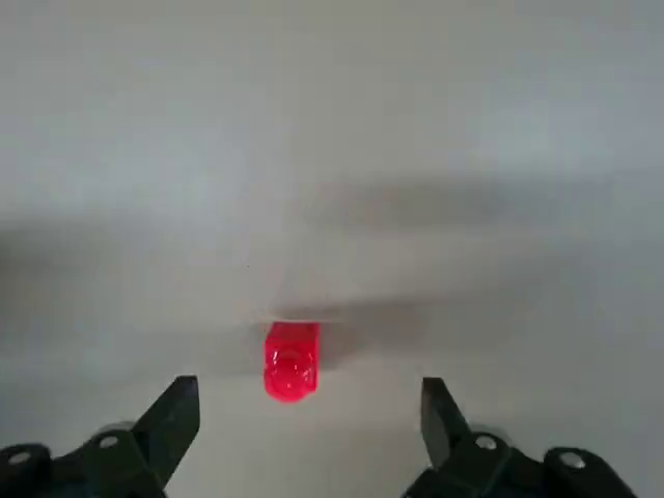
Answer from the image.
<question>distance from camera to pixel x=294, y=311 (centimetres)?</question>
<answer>25.5</answer>
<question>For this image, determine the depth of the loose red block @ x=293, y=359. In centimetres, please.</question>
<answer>22.6</answer>
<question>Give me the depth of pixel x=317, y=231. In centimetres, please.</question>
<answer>24.8</answer>
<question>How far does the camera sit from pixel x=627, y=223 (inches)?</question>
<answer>9.7</answer>
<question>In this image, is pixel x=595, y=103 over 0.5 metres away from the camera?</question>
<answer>No</answer>
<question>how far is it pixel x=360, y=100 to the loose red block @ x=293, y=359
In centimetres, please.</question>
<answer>15.5</answer>
